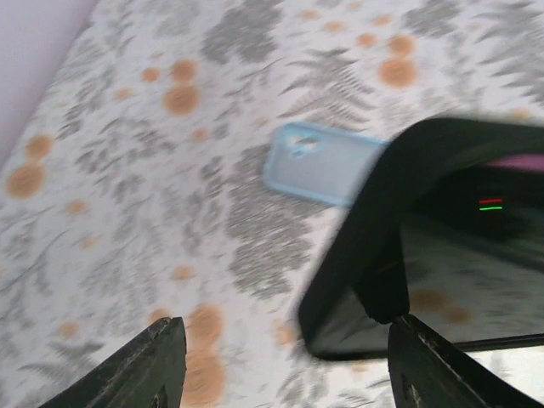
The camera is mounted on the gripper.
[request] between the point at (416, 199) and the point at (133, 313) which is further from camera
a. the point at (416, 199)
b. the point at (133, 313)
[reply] b.
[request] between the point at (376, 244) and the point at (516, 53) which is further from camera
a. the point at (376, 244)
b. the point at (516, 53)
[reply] b.
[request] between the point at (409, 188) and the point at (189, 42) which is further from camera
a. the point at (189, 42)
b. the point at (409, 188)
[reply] a.
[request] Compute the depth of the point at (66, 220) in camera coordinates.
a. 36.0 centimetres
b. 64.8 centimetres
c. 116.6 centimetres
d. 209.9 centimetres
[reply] a.
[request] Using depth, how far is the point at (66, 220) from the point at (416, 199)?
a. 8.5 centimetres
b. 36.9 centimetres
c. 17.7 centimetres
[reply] b.
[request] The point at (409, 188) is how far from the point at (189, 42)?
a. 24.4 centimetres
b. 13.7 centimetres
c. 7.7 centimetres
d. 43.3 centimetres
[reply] d.
